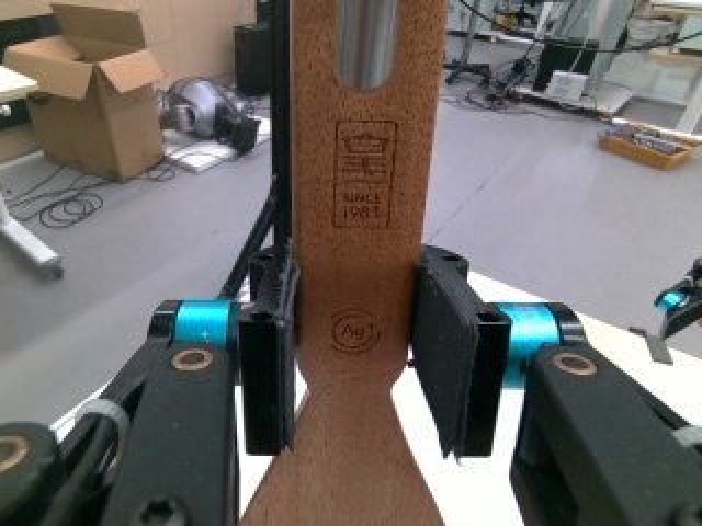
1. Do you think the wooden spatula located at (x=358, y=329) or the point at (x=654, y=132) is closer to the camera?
the wooden spatula located at (x=358, y=329)
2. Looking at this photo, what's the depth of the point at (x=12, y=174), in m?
2.128 m
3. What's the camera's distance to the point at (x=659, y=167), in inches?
104.8 in
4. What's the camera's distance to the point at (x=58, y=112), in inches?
80.2 in
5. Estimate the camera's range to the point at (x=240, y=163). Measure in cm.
236.4 cm
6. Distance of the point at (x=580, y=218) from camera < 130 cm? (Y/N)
N
